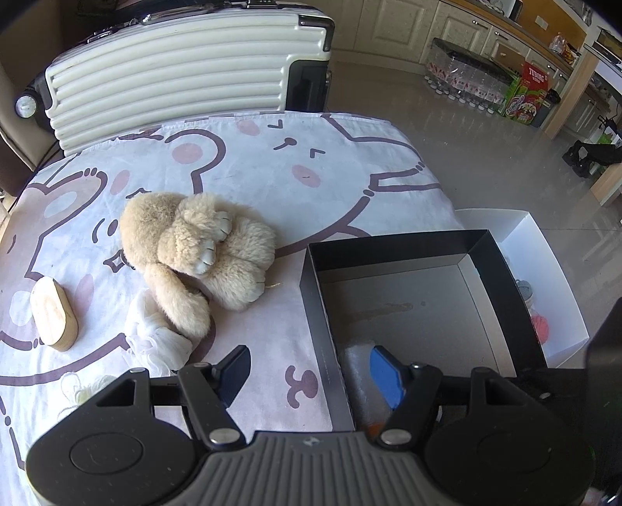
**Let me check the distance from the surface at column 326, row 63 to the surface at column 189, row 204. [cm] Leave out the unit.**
34.0

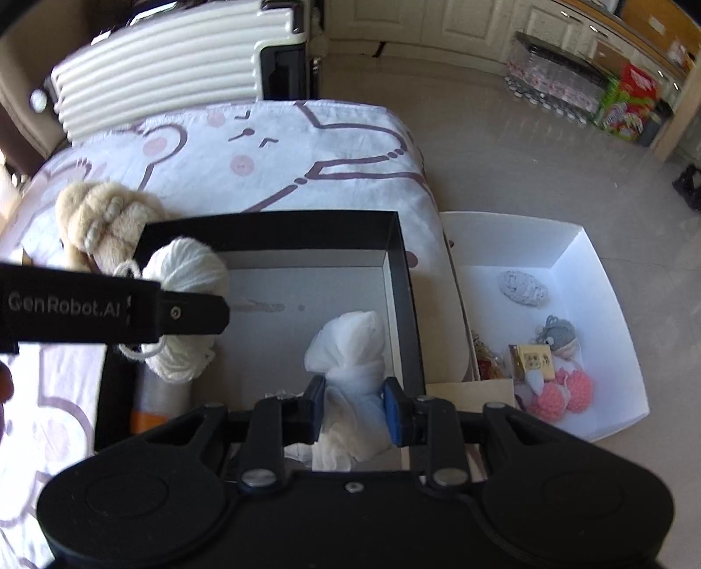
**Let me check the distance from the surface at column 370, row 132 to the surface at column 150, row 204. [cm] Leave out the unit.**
28.9

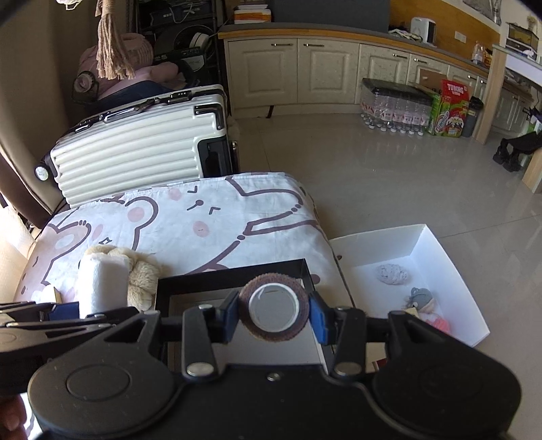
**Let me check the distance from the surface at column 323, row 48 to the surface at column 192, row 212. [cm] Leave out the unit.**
115.5

